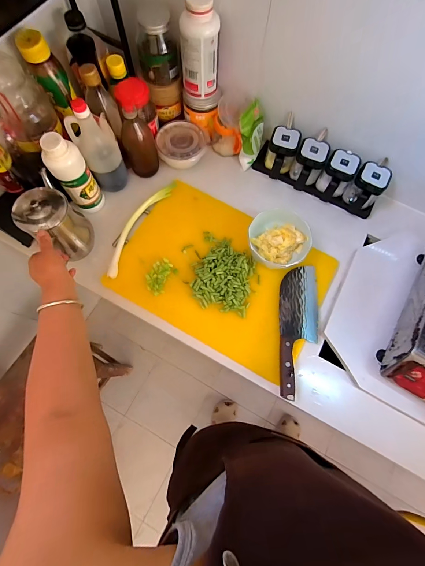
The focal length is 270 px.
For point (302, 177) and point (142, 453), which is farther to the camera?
point (142, 453)

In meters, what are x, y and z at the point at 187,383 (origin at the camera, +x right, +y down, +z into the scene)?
(-0.120, 0.488, 1.338)

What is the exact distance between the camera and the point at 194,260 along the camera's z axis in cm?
65.6

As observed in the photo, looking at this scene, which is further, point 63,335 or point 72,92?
point 72,92

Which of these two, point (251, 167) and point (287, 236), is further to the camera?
point (251, 167)

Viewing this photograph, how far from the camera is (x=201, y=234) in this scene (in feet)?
2.238

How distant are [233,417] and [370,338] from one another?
86.4 cm

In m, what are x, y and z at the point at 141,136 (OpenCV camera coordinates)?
(-0.163, -0.337, 0.634)

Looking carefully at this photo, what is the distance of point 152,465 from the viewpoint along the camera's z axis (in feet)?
3.936

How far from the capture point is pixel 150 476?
46.41 inches

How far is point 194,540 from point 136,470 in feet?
3.852

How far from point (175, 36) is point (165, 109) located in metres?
0.150

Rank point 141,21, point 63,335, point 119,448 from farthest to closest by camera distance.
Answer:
1. point 119,448
2. point 141,21
3. point 63,335

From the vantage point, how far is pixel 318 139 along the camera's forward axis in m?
0.689

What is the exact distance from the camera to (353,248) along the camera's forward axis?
0.687 metres

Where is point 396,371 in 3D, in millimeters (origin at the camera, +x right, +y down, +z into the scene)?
(357, 172, 535)

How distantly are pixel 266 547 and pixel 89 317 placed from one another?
1339 millimetres

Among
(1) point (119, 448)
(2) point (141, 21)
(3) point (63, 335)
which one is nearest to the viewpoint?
(3) point (63, 335)

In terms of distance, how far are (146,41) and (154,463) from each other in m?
1.459

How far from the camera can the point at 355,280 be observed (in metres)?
0.662

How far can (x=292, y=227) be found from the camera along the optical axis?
64.8 centimetres

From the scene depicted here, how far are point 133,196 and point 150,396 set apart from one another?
96.1cm

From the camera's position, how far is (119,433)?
47.91 inches
